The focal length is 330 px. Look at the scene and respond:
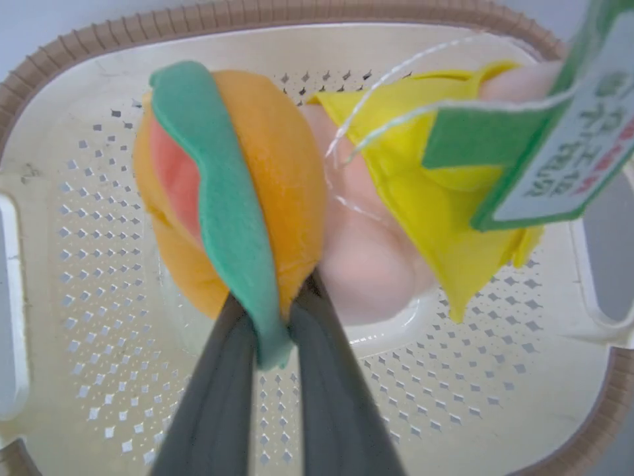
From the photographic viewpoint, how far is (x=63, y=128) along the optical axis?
0.480ft

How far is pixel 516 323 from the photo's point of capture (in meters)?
0.227

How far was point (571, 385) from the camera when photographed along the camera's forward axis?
0.597 ft

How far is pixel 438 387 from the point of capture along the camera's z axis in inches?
9.49

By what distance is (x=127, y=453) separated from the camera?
161 millimetres

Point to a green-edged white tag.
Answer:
[581,133]

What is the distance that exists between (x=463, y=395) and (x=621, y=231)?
0.918ft

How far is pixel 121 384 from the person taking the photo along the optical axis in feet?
0.614

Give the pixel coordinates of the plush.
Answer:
(263,198)

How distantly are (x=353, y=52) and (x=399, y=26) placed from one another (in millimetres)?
26

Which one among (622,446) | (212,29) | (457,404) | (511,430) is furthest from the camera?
(622,446)

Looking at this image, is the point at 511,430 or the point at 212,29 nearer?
the point at 212,29

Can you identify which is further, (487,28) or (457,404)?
(457,404)

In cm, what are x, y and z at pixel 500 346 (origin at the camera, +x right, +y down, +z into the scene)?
(12.6, 7.5, 23.3)

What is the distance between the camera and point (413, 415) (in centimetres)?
21.8

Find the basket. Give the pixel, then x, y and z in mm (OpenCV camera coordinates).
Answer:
[32,99], at (-127, -62, 127)

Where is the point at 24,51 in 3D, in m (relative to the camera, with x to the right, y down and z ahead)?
(-0.172, -0.110, 0.165)

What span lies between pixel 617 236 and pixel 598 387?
261 mm

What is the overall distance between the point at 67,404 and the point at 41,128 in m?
0.138

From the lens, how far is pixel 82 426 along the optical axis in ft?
0.501
